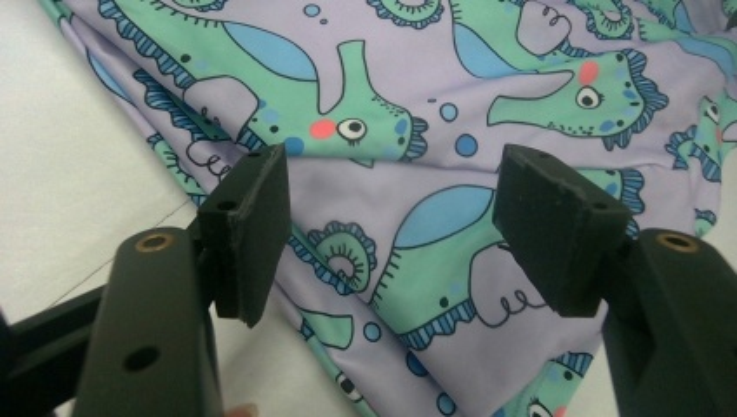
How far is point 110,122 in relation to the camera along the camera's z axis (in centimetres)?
12.7

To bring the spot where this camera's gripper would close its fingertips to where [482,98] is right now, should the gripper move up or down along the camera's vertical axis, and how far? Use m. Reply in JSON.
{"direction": "up", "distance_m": 0.036}

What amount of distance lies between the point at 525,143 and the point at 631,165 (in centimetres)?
3.5

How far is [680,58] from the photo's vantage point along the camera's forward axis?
5.69 inches

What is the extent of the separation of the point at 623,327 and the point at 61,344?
9.7 cm

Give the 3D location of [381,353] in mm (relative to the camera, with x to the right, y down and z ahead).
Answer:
(4, 45, 117)

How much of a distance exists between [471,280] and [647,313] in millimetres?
55

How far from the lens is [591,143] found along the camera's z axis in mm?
126

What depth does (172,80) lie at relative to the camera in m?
0.120

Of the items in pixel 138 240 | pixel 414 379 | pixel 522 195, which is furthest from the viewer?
pixel 414 379

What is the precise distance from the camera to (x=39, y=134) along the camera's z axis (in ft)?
0.397

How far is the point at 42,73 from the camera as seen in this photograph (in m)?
0.128

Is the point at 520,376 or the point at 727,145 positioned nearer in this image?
the point at 520,376

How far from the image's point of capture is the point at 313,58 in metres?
0.131

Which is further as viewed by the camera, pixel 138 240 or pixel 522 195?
pixel 522 195

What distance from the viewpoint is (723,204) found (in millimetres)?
169

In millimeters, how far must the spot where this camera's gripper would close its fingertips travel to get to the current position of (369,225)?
14

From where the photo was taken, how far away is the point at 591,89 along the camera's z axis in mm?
131

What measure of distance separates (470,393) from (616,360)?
1.95 inches

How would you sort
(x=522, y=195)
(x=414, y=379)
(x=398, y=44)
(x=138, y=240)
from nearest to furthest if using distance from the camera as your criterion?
(x=138, y=240)
(x=522, y=195)
(x=414, y=379)
(x=398, y=44)

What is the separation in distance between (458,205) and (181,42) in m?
0.105

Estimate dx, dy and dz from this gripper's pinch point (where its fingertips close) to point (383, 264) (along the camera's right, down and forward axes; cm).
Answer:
(0.0, 2.1, 0.5)

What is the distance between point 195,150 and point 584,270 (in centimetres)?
11.4

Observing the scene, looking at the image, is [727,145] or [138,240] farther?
[727,145]

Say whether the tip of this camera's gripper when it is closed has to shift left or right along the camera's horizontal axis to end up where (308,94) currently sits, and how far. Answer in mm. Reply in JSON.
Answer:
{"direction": "left", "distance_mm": 24}

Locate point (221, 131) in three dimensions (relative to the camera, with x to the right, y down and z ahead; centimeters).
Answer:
(-4.8, -2.5, 12.2)

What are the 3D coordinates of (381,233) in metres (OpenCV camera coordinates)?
(0.004, 0.008, 0.115)
